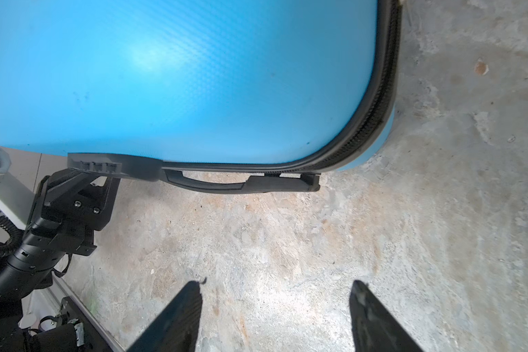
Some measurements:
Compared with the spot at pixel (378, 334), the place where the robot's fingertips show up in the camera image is higher.
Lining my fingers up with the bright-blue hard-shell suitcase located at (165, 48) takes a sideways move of 3 cm to the left.
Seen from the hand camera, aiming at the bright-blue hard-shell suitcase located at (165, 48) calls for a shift up.
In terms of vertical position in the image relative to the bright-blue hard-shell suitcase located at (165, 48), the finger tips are further down.
